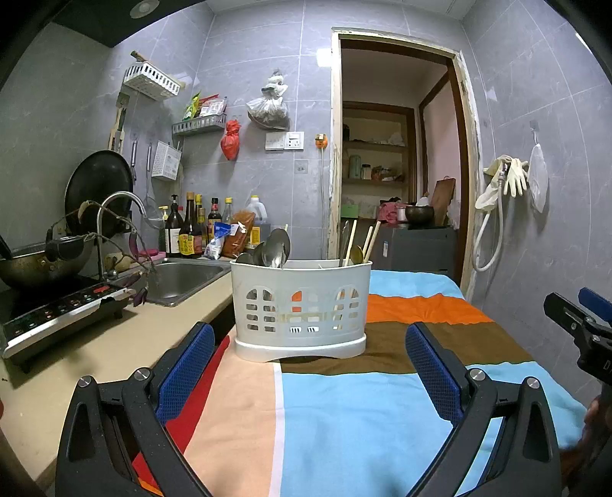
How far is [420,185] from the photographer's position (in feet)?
6.594

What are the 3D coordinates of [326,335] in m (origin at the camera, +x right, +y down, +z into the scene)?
(0.024, 0.100, 0.289)

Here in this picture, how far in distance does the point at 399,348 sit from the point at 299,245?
2.520 ft

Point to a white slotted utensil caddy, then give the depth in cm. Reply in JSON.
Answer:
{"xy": [300, 305], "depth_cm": 27.8}

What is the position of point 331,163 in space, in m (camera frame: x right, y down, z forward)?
(0.103, -0.411, 0.959)

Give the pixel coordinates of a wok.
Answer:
(41, 264)

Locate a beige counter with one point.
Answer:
(96,352)

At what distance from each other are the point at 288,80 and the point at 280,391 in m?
1.194

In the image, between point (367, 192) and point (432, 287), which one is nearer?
point (432, 287)

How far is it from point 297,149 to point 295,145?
2.1cm

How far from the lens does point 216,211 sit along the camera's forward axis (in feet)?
3.254

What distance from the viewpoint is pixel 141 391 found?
0.172 ft

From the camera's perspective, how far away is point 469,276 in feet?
3.235

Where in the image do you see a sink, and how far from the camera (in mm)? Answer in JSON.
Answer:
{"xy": [179, 277], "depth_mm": 806}

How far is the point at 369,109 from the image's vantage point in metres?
1.975

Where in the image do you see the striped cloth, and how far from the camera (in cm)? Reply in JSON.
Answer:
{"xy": [363, 413], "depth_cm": 18.9}

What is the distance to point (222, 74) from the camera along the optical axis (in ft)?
2.943

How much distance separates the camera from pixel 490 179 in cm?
85.2

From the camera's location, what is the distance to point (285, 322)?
11.02 inches

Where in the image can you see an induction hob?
(57, 313)

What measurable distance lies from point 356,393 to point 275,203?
0.897 meters

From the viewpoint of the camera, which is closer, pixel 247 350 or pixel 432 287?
pixel 247 350

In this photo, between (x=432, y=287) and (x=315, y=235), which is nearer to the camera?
(x=432, y=287)
